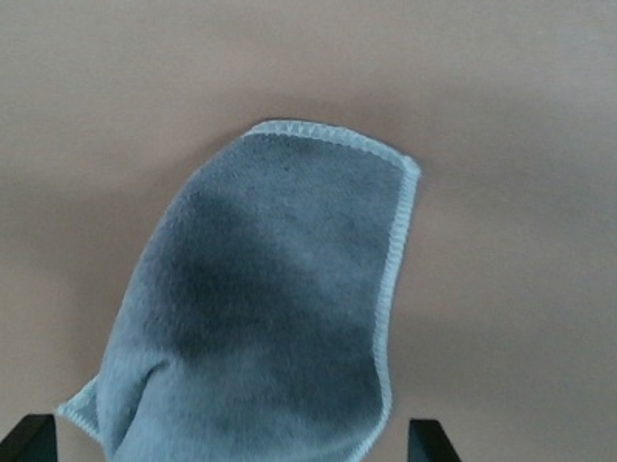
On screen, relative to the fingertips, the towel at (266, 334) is higher.
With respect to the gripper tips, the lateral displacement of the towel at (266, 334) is 7 mm right.
